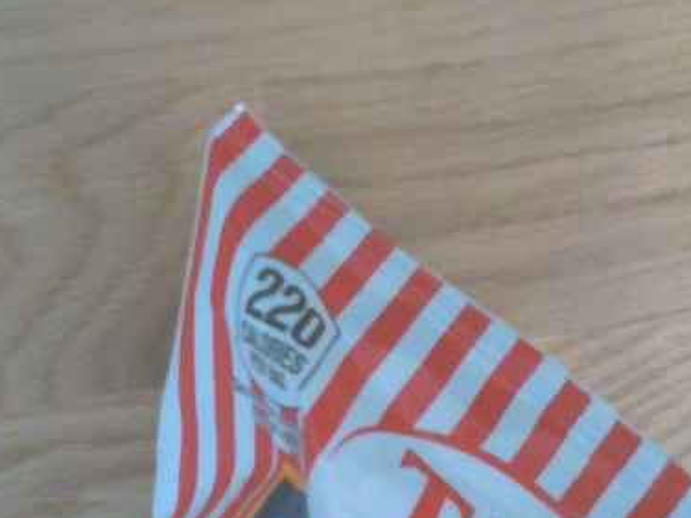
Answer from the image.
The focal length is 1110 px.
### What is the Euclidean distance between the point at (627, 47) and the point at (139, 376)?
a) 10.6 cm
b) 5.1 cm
a) 10.6 cm

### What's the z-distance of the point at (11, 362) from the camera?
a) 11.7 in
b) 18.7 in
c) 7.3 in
c) 7.3 in

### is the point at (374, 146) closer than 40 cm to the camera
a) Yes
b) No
a) Yes

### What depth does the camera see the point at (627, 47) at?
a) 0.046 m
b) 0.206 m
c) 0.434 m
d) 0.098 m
b) 0.206 m

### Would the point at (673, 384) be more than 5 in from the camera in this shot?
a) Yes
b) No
a) Yes

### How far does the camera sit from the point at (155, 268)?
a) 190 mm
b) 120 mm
a) 190 mm

